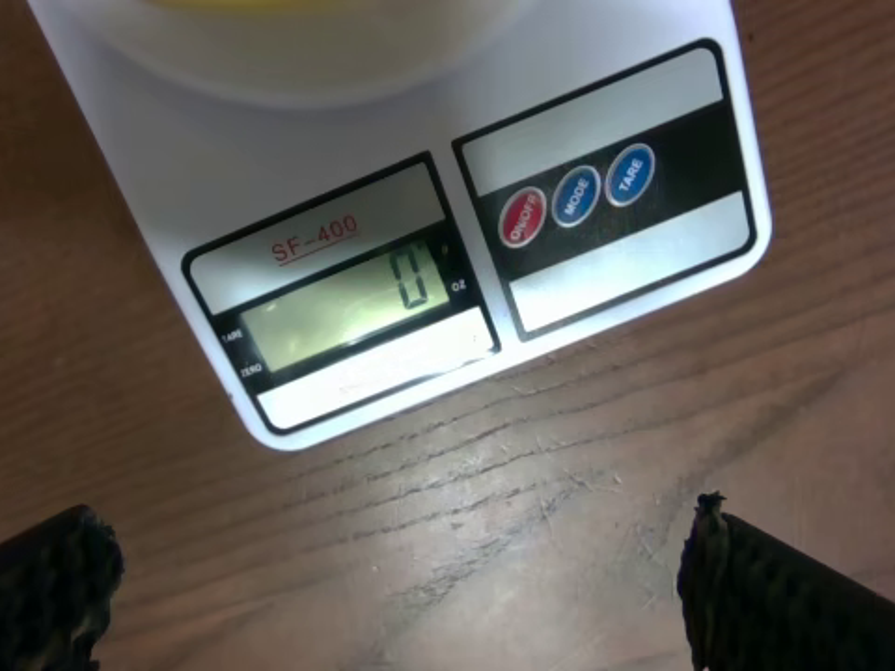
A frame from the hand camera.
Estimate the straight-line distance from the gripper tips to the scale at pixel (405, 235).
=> 82 mm
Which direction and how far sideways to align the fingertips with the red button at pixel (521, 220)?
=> right 31 mm
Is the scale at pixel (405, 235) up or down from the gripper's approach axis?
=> up
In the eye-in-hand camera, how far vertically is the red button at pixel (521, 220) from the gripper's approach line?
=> up 31 mm
